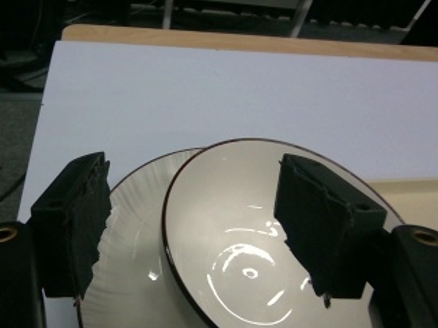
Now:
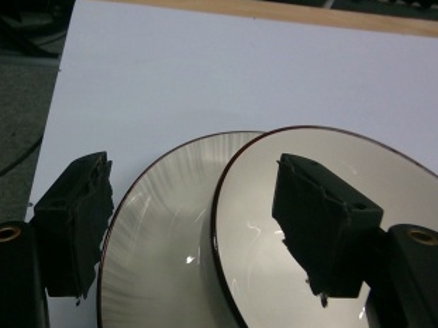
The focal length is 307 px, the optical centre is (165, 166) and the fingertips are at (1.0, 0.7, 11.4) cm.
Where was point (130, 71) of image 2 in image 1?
[106, 101]
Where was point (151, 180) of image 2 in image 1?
[122, 193]
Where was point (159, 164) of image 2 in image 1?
[129, 179]
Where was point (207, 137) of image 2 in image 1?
[172, 154]
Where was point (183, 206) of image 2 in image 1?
[153, 214]
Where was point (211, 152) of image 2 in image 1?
[176, 168]
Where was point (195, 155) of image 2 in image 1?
[161, 171]
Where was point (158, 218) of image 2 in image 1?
[130, 225]
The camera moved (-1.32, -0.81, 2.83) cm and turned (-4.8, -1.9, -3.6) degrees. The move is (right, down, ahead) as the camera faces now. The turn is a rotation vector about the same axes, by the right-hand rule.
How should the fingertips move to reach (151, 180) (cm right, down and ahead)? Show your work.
Match in image 1: (122, 193)
Lens distortion: small
Without the rotation = (122, 193) rotated by (4.8, 1.9, 3.6) degrees = (132, 165)
Parallax in x = 132 - 151 = -19 px
Pixels from centre = 132 - 165 = -33 px
Depth = (focal length × move right - pixels from centre × move ahead) / parallax = (307 × (-1.32) - (-33) × 2.83) / (-19) = (-405.24 - (-93.39)) / (-19) = -311.85 / (-19) = 16.4 cm
Right of the camera = (x - centre x) × depth / focal length = (151 - 165) × 16.4 / 307 = -0.7 cm
Down from the camera = (y - centre y) × depth / focal length = (180 - 166) × 16.4 / 307 = 0.7 cm
Offset = (right, down, depth) - fingertips = (-0.7, 0.7, 16.4) - (1.0, 0.7, 11.4) = (-1.7, 0.0, 5.0) cm
Would the fingertips close on that exact spot? no
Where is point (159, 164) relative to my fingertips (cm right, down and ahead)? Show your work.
Match in image 1: (129, 179)
Lens distortion: small
Without the rotation = (129, 179) rotated by (4.8, 1.9, 3.6) degrees = (139, 151)
Parallax in x = 139 - 159 = -20 px
Pixels from centre = 139 - 165 = -26 px
Depth = (focal length × move right - pixels from centre × move ahead) / parallax = (307 × (-1.32) - (-26) × 2.83) / (-20) = (-405.24 - (-73.58)) / (-20) = -331.66 / (-20) = 16.6 cm
Right of the camera = (x - centre x) × depth / focal length = (159 - 165) × 16.6 / 307 = -0.3 cm
Down from the camera = (y - centre y) × depth / focal length = (164 - 166) × 16.6 / 307 = -0.1 cm
Offset = (right, down, depth) - fingertips = (-0.3, -0.1, 16.6) - (1.0, 0.7, 11.4) = (-1.3, -0.8, 5.2) cm
Would the fingertips close on that exact spot? no
